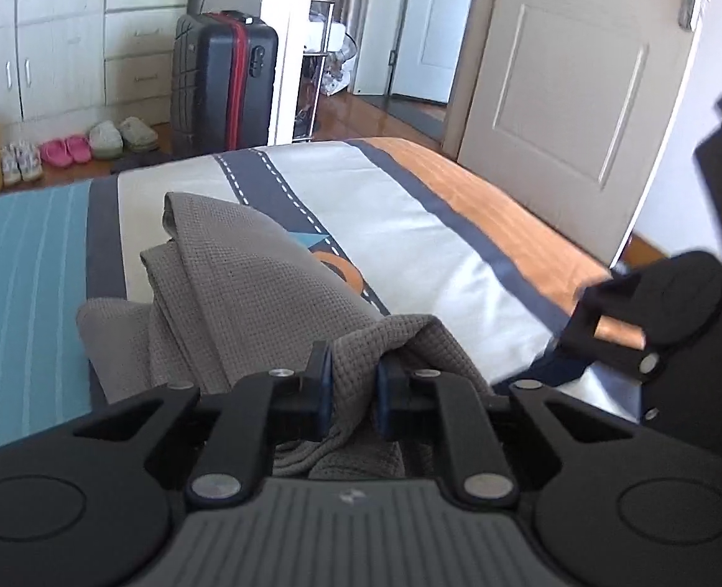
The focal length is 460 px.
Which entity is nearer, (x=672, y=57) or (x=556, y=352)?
(x=556, y=352)

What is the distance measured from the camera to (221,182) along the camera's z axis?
0.48 m

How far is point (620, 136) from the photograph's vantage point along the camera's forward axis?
128.3 centimetres

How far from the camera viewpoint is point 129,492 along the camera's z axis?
0.189ft

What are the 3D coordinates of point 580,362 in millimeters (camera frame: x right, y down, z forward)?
(84, 28, 163)

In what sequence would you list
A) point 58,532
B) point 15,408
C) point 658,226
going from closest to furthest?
point 58,532, point 15,408, point 658,226

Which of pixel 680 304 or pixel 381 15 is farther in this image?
pixel 381 15

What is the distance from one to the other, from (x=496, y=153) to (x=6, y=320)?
1.73m

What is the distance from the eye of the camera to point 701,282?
12.3cm

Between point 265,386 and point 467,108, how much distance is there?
6.212 ft

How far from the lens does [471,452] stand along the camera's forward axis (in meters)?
0.07

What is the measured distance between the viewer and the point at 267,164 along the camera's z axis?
0.53 metres

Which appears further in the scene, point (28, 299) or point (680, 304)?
point (28, 299)

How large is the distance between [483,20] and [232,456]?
1931mm

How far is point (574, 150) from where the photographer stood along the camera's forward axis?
4.704 ft

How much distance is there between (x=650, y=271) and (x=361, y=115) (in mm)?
2238

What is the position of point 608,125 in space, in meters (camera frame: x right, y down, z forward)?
(0.823, -0.533, 1.306)

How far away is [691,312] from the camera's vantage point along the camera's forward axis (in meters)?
0.12

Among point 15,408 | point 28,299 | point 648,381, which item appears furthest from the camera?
point 28,299

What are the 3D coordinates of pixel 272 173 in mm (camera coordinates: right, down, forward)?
(-101, -135, 509)

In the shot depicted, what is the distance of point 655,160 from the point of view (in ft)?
4.01

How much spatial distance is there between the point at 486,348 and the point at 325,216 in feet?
0.69

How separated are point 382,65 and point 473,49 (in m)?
0.95
